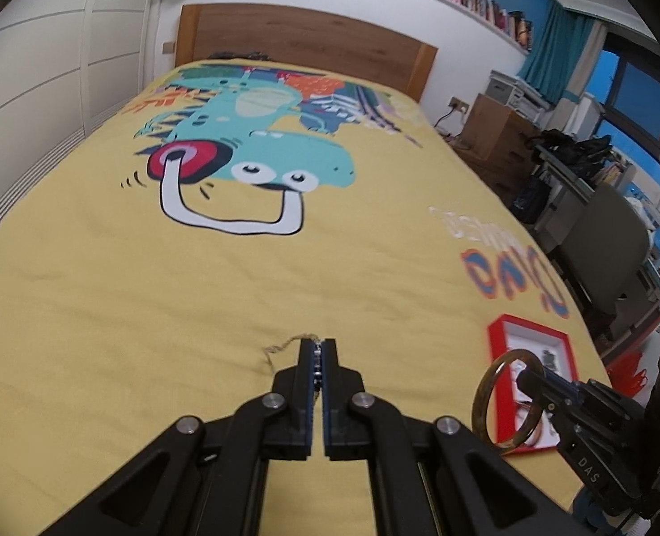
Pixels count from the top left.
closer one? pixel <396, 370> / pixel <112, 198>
pixel <396, 370>
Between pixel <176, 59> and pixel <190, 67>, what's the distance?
39.2 cm
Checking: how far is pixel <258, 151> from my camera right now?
56.2 cm
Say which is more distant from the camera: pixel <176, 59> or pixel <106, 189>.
pixel <176, 59>
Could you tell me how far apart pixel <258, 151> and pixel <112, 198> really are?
32.9 cm
